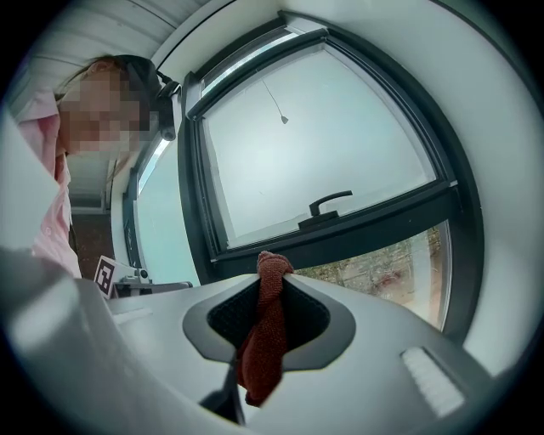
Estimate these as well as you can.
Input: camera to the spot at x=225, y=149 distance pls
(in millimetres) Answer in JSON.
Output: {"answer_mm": 551}
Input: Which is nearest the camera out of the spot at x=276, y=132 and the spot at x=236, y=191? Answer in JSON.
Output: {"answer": "spot at x=276, y=132"}
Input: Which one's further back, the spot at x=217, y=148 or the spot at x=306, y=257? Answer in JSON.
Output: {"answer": "spot at x=217, y=148"}
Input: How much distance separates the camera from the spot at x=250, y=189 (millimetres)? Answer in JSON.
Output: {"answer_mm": 494}
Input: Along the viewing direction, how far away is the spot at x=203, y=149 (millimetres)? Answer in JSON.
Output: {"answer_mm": 570}
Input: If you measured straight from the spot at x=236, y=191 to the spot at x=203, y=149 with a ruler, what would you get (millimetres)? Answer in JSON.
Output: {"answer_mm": 312}
